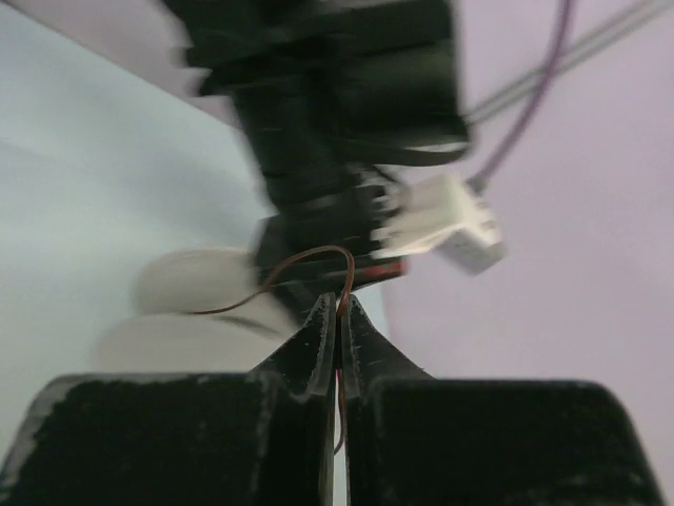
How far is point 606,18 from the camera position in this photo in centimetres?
65.6

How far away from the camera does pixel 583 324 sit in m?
0.592

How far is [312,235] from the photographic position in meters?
0.251

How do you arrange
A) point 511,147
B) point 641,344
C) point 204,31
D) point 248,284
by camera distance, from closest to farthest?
point 204,31
point 248,284
point 641,344
point 511,147

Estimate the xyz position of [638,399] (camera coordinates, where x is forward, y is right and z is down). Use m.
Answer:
(0.526, 0.384, 0.185)

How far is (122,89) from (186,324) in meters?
0.468

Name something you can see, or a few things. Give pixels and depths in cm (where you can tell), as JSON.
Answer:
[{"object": "thin brown cable", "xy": [331, 249]}, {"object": "blurred spool", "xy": [179, 290], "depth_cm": 31.0}]

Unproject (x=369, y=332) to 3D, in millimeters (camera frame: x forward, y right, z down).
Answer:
(104, 7, 19)

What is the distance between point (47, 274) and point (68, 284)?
21 millimetres

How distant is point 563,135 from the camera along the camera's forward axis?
2.262 ft

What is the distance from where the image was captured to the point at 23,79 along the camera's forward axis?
0.484m

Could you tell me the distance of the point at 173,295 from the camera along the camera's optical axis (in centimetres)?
31.3

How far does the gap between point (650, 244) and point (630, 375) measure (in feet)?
0.597

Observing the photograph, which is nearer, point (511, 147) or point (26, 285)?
point (26, 285)

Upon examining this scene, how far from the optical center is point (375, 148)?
0.202 metres

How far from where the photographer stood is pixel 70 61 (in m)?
0.538

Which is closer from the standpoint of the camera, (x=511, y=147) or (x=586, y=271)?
(x=586, y=271)

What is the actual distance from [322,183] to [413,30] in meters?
0.090
